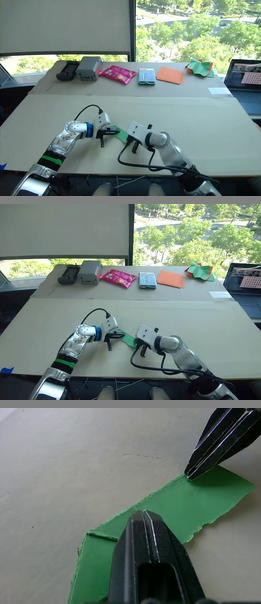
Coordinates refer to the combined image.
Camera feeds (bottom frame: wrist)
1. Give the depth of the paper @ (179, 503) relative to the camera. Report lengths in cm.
11.3 cm
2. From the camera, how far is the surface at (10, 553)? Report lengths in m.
0.094 m
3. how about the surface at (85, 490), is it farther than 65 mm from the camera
yes
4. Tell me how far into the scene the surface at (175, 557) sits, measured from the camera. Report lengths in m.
0.061 m
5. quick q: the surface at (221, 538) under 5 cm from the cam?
no
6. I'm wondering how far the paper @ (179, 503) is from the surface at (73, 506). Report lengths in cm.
7.4 cm
